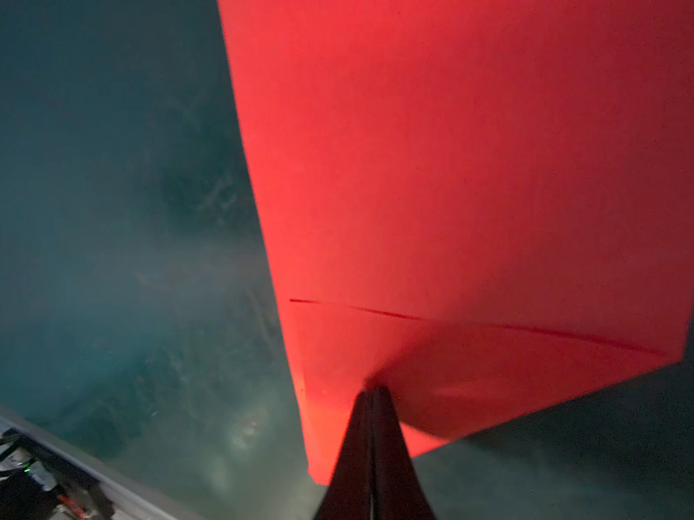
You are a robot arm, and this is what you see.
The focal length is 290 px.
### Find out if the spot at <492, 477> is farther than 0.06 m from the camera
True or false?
True

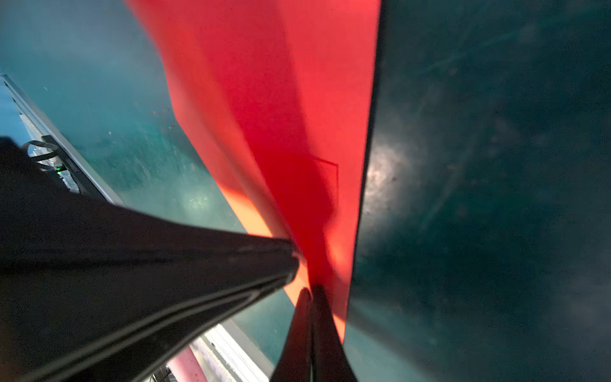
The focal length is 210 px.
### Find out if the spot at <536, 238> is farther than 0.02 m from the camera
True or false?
True

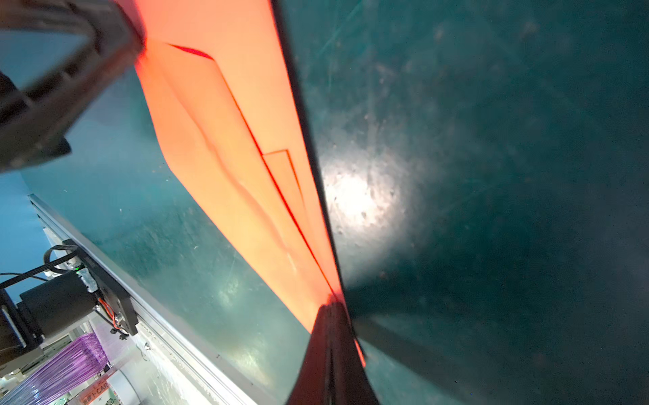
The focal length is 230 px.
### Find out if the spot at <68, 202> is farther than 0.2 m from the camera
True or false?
True

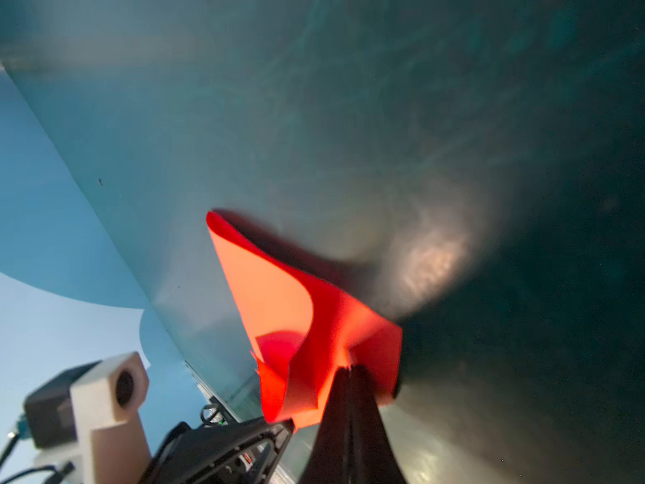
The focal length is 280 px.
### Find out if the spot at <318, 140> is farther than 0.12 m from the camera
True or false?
False

